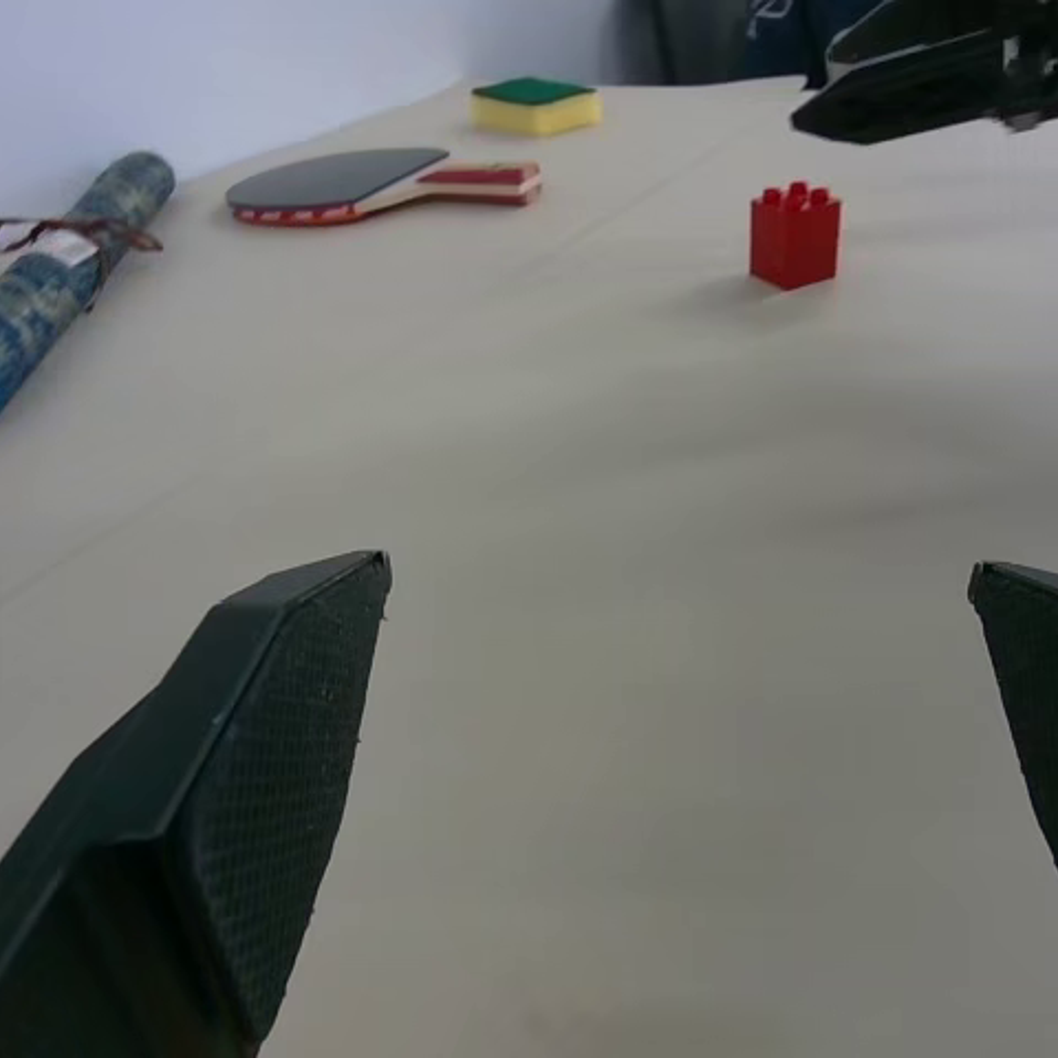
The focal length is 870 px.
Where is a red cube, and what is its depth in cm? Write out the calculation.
Position in the image: (796, 236)
Endpoints: (795, 181), (795, 287)
Apparent size = 287 - 181 = 106 px
Actual size ≈ 4.9 cm
Depth = focal length · actual size / apparent size = 870 · 4.9 / 106 = 40.2 cm
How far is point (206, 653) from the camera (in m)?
0.07
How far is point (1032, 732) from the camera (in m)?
0.09
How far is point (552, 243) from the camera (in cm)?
50.2
